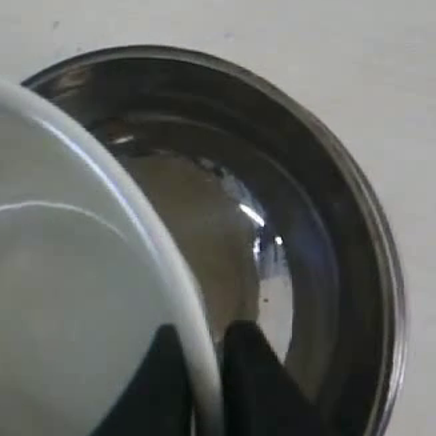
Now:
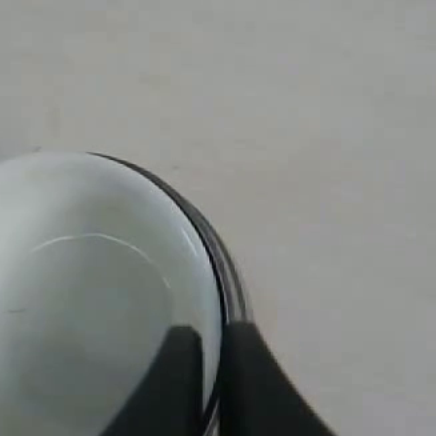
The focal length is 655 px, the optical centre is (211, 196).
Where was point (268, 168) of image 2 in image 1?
[344, 28]
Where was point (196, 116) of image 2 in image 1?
out of view
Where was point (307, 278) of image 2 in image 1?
[403, 171]
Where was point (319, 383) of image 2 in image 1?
[424, 304]
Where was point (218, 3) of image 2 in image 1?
out of view
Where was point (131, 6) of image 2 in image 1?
out of view
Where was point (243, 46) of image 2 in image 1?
out of view
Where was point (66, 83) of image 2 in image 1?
out of view
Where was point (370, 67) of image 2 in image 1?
out of view
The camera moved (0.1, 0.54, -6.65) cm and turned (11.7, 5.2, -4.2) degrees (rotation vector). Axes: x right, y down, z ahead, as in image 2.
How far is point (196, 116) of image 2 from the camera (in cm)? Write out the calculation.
In image 1: out of view, so can't triangulate
Depth by eye ≈ 33.6 cm
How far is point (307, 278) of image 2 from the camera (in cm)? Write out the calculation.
In image 1: (403, 171)
Lens distortion: small
Without the rotation = (403, 171) rotated by (-11.7, -5.2, 4.2) degrees = (339, 317)
Shift in y = 317 - 278 = 39 px
Pixels from centre = 317 - 196 = 121 px
Depth = (focal length · move down - pixels from centre · move ahead) / shift = (655 · 0.54 - 121 · (-6.65)) / 39 = (353.7 - (-804.65)) / 39 = 1158.35 / 39 = 29.7 cm
